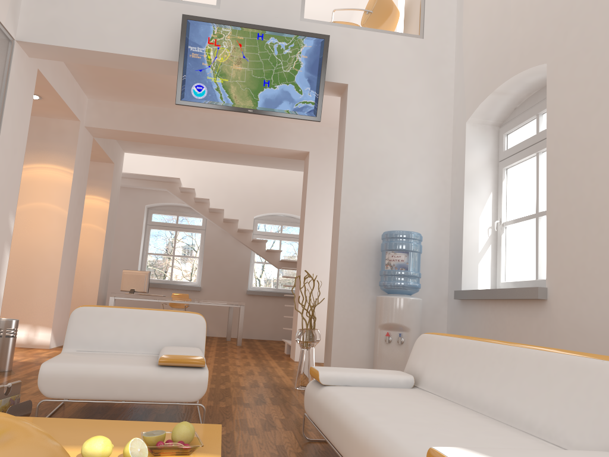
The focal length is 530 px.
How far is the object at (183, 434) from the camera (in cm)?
216.6
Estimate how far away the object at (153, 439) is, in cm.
211.6
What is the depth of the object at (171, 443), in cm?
207.1
